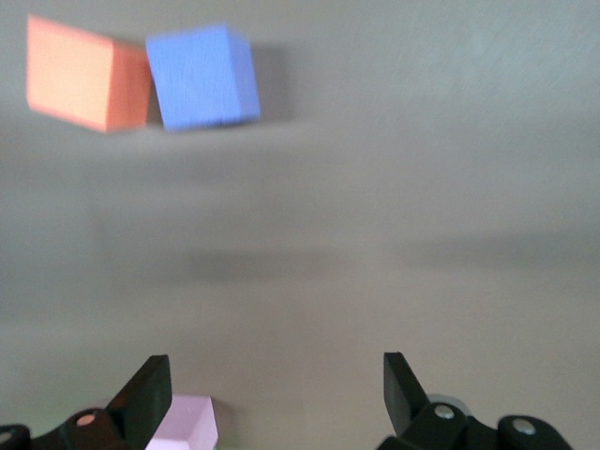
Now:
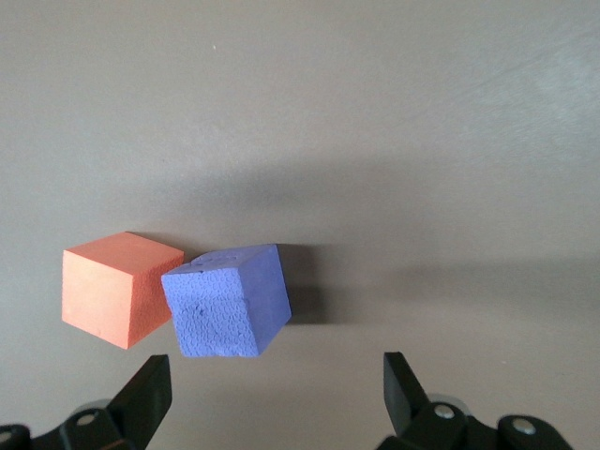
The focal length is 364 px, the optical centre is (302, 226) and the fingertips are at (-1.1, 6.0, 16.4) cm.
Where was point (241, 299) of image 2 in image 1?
[228, 61]
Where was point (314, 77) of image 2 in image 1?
out of view
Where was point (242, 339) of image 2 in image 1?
[226, 100]
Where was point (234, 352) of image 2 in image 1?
[218, 114]
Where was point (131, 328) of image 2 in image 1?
[110, 108]
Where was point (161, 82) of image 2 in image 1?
out of view
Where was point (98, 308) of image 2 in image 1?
[71, 85]
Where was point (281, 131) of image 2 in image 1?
out of view
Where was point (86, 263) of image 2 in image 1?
[56, 35]
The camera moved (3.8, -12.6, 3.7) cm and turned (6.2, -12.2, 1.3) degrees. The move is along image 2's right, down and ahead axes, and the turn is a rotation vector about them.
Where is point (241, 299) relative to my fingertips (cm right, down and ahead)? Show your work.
Same point in image 1: (228, 61)
Lens distortion: small
With the camera's turn undone = (228, 61) rotated by (-6.2, 12.2, -1.3) degrees = (305, 110)
Shift in y = 110 - 299 = -189 px
Pixels from centre = 110 - 226 = -116 px
Depth = (focal length * move down - pixels from centre * move ahead) / shift = (364 * (-12.6) - (-116) * 3.7) / (-189) = (-4586.4 - (-429.2)) / (-189) = -4157.2 / (-189) = 22.0 cm
Right of the camera = (x - centre x) * depth / focal length = (241 - 302) * 22.0 / 364 = -3.7 cm
Down from the camera = (y - centre y) * depth / focal length = (299 - 226) * 22.0 / 364 = 4.4 cm
From the fingertips = (right, down, depth) - fingertips = (-3.7, 4.4, 22.0) - (-1.1, 6.0, 16.4) = (-2.6, -1.6, 5.6) cm
Is that point where the fingertips would close? no
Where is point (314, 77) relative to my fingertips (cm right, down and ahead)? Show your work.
Same point in image 1: out of view, so can't triangulate
Depth ~ 23.4 cm
Right of the camera = (x - centre x) * depth / focal length = (314 - 302) * 23.4 / 364 = 0.8 cm
Down from the camera = (y - centre y) * depth / focal length = (77 - 226) * 23.4 / 364 = -9.6 cm
From the fingertips = (right, down, depth) - fingertips = (0.8, -9.6, 23.4) - (-1.1, 6.0, 16.4) = (1.9, -15.6, 7.0) cm
Is that point where the fingertips would close? no
